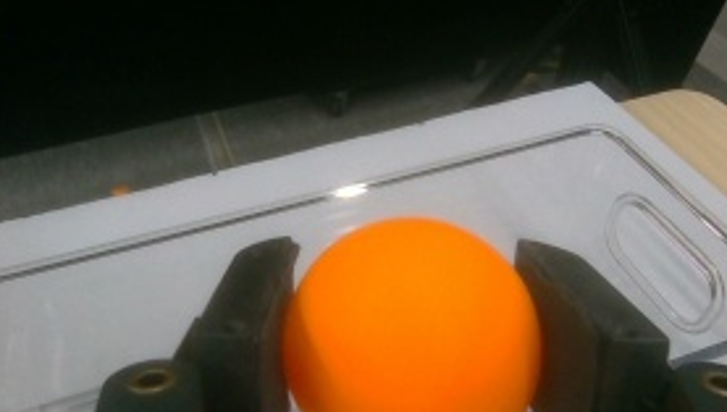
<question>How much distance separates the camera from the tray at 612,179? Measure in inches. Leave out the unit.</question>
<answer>9.0</answer>
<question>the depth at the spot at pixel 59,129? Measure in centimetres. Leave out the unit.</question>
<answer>116.0</answer>
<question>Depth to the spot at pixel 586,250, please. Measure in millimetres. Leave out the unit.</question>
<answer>252</answer>
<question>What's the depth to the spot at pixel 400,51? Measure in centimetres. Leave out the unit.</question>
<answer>128.5</answer>
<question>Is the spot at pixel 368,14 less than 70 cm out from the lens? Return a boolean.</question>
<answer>false</answer>
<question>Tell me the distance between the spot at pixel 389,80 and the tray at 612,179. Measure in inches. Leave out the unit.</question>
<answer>45.6</answer>
